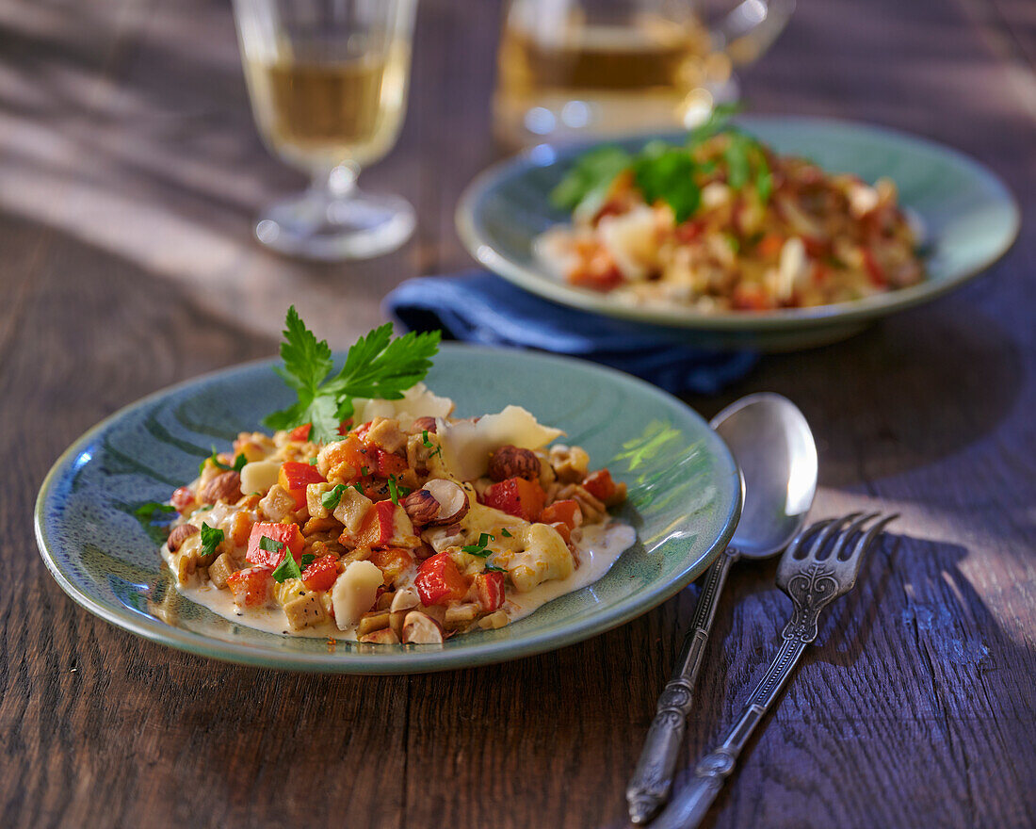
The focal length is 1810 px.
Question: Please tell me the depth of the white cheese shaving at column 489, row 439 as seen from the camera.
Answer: 603 mm

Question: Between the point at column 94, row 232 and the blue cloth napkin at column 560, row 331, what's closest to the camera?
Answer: the blue cloth napkin at column 560, row 331

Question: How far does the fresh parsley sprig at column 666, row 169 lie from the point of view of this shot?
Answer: 833 mm

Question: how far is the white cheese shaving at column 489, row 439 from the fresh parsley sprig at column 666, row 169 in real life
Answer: 271 mm

